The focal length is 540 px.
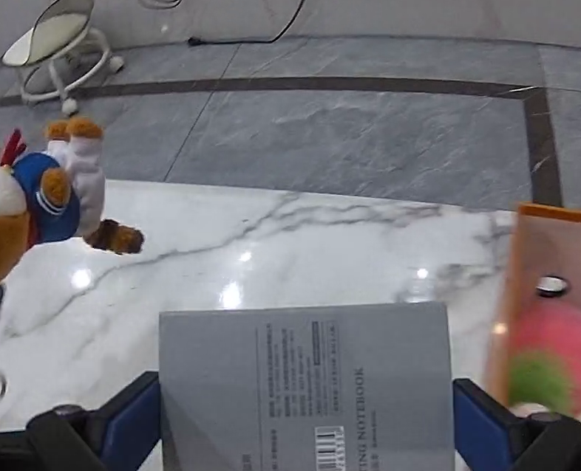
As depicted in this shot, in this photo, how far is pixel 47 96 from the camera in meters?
1.39

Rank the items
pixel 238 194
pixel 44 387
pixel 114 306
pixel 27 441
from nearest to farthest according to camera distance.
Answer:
pixel 27 441, pixel 44 387, pixel 114 306, pixel 238 194

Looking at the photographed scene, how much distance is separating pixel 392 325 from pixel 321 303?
0.27m

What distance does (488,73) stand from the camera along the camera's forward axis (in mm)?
1201

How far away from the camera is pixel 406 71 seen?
1.25m

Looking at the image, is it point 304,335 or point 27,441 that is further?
point 304,335

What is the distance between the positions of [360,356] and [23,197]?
156mm

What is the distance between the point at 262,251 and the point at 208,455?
321 mm

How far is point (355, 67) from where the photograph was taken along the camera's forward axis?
1295mm

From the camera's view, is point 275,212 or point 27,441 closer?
point 27,441

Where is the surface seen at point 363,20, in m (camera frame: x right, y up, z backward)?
(0.183, 0.554, -1.348)

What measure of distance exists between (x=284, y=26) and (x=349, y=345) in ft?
4.64

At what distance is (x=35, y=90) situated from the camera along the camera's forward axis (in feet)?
4.95

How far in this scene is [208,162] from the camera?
1.16m

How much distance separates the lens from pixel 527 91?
3.743 feet

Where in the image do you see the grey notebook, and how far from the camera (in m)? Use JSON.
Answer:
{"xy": [304, 408], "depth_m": 0.124}

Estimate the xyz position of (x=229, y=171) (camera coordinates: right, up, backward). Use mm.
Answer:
(-124, 130, -1128)

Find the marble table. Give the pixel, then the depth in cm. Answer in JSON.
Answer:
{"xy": [245, 237], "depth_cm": 45.2}

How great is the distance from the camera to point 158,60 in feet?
4.89
